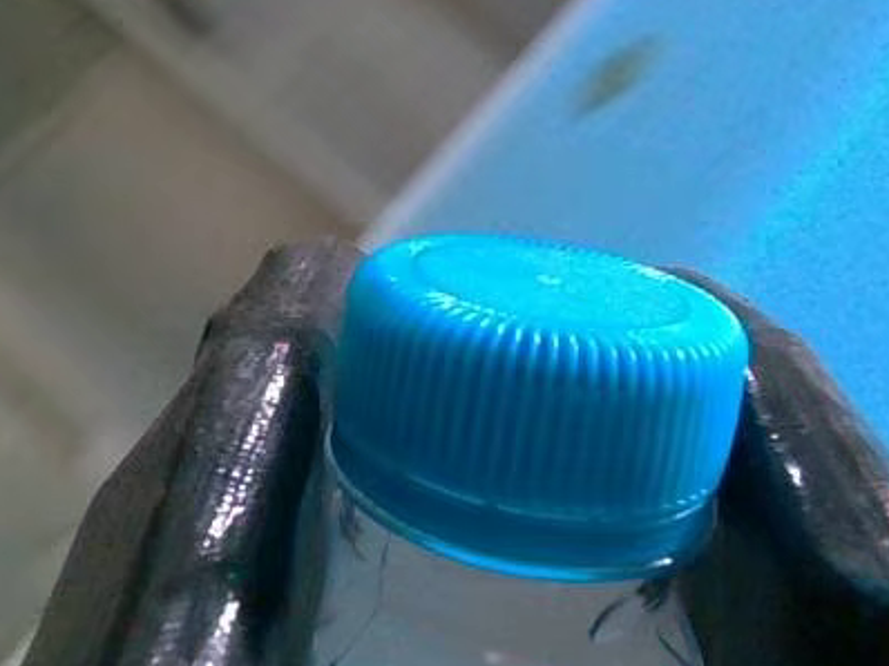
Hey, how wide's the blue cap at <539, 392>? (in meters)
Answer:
0.029m
